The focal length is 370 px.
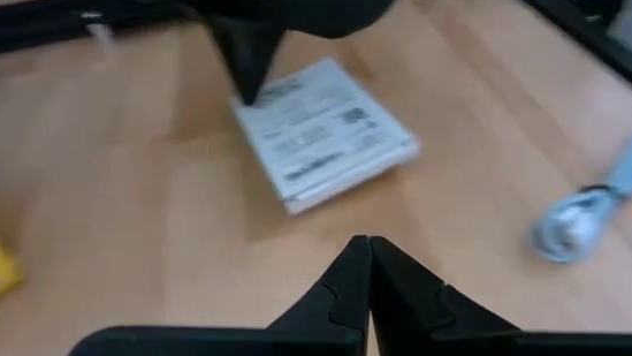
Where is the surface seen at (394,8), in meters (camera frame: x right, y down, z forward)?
(0.078, -0.168, 0.371)

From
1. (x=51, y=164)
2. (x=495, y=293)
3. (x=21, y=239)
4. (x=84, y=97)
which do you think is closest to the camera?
(x=495, y=293)

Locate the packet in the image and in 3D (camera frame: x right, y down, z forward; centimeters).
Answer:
(321, 129), at (0.4, -3.1, 23.8)

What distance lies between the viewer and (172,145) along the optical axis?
0.28m

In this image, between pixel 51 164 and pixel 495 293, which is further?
pixel 51 164

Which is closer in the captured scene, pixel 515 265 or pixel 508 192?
pixel 515 265

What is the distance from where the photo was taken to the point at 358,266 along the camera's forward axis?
0.268 feet

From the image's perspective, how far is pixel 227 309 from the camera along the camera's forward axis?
0.19m

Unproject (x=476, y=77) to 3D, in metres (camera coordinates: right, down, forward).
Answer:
(0.124, -0.077, 0.285)

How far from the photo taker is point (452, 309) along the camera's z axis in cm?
6.2

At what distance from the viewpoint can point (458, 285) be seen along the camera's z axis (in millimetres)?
179

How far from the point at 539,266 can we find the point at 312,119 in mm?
155

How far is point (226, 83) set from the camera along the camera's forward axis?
0.32 m

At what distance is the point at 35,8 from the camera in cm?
41.7

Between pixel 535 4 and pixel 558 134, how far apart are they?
17.9cm

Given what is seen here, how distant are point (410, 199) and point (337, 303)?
0.525 feet

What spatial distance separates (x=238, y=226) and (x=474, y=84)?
0.664 ft

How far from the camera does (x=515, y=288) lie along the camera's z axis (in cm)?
17.4
